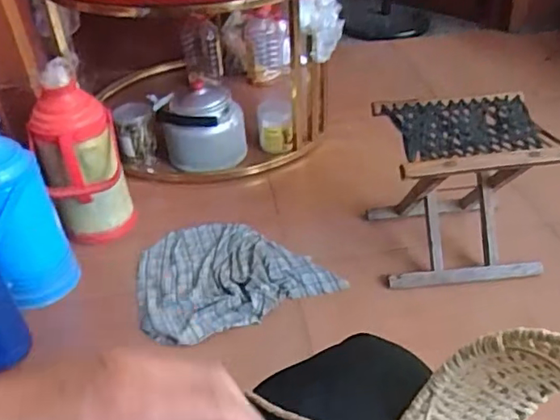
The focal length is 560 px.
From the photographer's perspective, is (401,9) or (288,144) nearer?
(288,144)

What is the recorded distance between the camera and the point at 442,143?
1.015 metres

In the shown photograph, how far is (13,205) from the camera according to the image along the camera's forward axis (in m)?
0.998

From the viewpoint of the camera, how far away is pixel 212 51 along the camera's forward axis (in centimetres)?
180.2

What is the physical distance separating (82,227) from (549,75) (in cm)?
141.1

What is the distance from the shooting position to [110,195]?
4.235ft

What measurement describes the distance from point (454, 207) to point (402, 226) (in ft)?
0.462

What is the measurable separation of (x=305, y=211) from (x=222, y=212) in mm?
202

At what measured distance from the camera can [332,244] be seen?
48.87 inches

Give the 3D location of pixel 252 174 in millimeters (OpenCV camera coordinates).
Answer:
(-69, -92, 1437)

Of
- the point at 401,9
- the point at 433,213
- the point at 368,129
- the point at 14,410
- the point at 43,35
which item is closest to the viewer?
the point at 14,410

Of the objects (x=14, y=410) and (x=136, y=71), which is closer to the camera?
(x=14, y=410)

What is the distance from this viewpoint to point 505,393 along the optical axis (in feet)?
1.250

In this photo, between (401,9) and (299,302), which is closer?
(299,302)

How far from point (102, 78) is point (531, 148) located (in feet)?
4.669

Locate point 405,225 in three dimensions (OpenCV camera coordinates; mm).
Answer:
(283, 36, 1257)

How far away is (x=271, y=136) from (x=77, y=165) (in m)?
0.554

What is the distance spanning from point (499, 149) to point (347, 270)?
1.272 ft

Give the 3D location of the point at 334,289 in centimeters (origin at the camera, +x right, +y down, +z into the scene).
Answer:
(11.0, 16.1, 113.0)

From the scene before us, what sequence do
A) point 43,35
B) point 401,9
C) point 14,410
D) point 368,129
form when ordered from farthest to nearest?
point 401,9 > point 368,129 > point 43,35 > point 14,410

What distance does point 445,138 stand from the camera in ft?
3.378

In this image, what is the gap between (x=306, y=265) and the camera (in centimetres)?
117.0

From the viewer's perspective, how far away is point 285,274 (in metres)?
1.156
